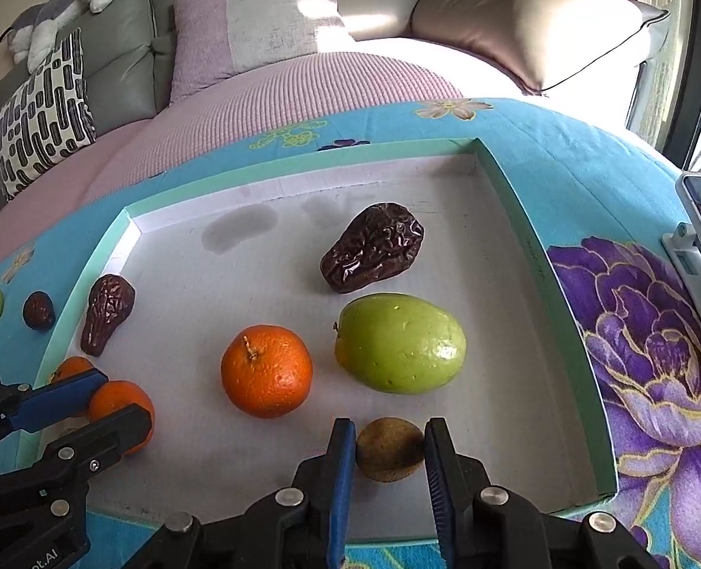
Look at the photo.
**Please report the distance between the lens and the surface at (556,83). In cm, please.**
38.4 cm.

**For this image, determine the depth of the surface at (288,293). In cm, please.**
19.8 cm.

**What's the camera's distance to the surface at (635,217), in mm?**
190 mm.

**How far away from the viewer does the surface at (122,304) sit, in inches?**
7.9 in.

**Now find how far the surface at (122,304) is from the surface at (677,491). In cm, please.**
31.7 cm.

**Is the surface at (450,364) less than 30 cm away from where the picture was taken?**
Yes.

